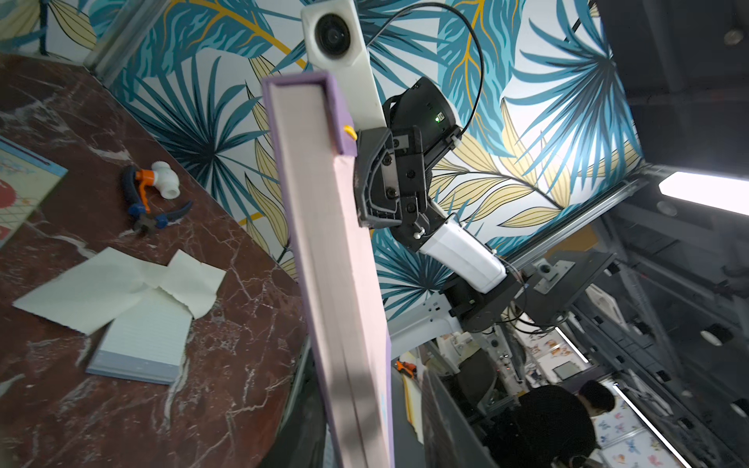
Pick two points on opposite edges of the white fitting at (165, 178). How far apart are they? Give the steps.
True size: about 7.8 cm
Edges: (163, 161), (169, 199)
Size in pixels = sqrt((169 - 163)^2 + (199 - 161)^2) = 38 px
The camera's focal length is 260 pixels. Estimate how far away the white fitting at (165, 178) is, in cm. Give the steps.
Distance = focal length * true size / size in pixels = 260 * 7.8 / 38 = 53.4 cm
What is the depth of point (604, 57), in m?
0.604
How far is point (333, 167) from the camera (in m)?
0.068
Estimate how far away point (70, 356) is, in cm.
29.6
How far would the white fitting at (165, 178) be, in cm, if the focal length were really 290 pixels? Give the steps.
Distance = focal length * true size / size in pixels = 290 * 7.8 / 38 = 59.5 cm
